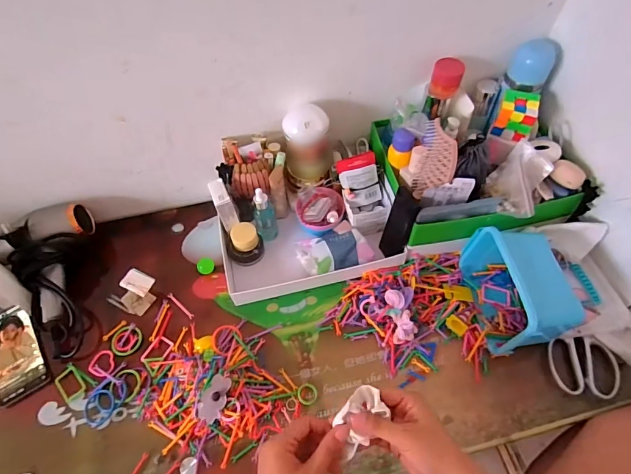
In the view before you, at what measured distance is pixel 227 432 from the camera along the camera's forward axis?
1.808 feet

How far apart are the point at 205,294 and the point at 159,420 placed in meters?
0.201

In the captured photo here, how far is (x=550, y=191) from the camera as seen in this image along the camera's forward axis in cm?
61.9

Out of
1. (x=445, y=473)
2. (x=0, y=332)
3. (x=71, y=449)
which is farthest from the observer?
(x=0, y=332)

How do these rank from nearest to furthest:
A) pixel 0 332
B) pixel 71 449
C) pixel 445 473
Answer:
pixel 445 473, pixel 71 449, pixel 0 332

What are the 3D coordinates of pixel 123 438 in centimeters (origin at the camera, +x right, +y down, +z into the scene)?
(-26.8, 28.2, 55.4)

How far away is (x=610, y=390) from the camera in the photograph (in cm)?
54.6

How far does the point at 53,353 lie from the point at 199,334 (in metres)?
0.225

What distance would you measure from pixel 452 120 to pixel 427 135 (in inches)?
3.13

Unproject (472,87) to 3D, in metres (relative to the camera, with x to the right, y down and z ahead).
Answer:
(0.263, -0.251, 0.665)

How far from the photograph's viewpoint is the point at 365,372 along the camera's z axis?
0.602 metres

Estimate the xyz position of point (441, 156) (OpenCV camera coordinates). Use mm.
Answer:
(176, -113, 555)

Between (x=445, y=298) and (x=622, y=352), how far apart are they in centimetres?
25.0

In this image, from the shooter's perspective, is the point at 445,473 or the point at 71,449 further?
the point at 71,449

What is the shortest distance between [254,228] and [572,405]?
542 mm

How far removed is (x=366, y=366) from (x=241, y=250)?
277 mm

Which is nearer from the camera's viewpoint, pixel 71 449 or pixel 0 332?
pixel 71 449

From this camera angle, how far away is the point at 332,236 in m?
0.668

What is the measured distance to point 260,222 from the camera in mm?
680

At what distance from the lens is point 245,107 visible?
0.630m

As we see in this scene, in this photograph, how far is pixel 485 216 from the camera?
0.603 metres

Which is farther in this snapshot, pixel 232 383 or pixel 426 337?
pixel 426 337

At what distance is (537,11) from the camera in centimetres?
60.3
